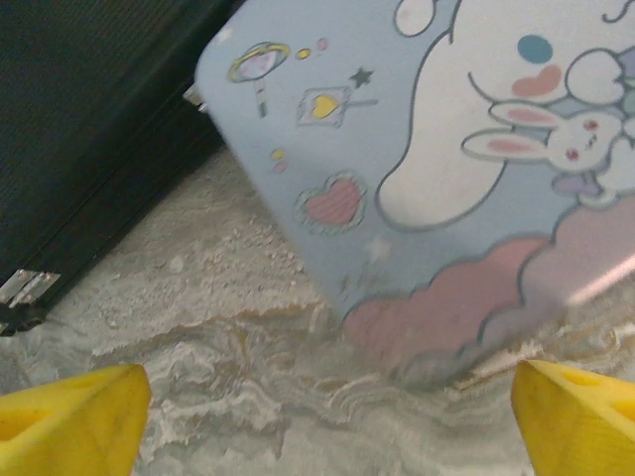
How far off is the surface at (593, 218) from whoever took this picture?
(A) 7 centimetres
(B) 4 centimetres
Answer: A
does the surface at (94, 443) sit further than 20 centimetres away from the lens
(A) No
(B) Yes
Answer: A
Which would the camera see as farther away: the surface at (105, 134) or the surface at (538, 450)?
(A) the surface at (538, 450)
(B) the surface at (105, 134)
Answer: B
